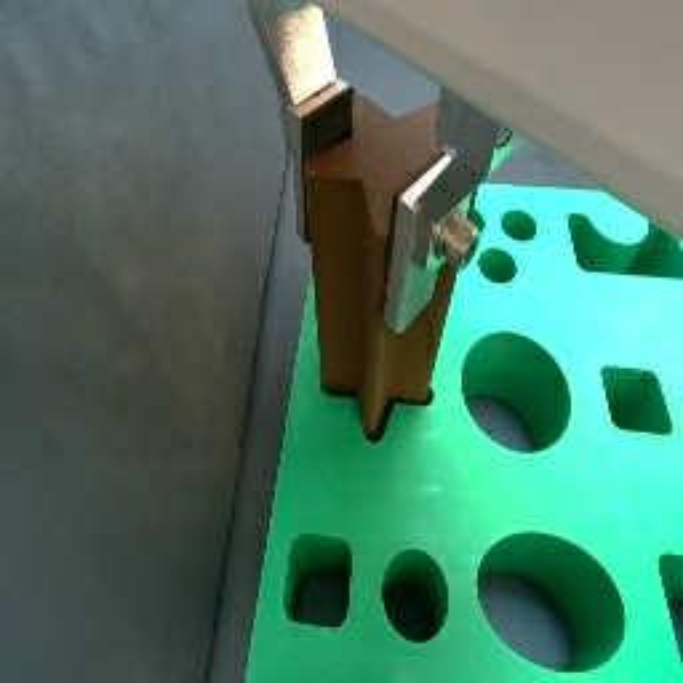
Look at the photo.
<question>Can you measure the green board at (x=532, y=468) to pixel (x=84, y=654), in cm? No need to be exact. Digits only.</question>
<answer>20</answer>
<question>is pixel (x=84, y=654) closer than 10 centimeters to the camera</question>
<answer>no</answer>
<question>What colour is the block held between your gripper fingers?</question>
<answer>The block is brown.</answer>
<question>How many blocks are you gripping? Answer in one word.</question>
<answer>One</answer>
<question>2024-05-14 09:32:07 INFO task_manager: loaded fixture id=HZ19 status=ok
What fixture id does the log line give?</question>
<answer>The fixture id is HZ19.</answer>
<question>Guess how far pixel (x=446, y=612) is from the lens. (Unit: cm) No need to be exact. Digits only.</question>
<answer>17</answer>
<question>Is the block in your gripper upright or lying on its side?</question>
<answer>The block is upright.</answer>
<question>Say which is nearer to the lens: the green board at (x=532, y=468) or pixel (x=614, y=262).</question>
<answer>green board at (x=532, y=468)</answer>
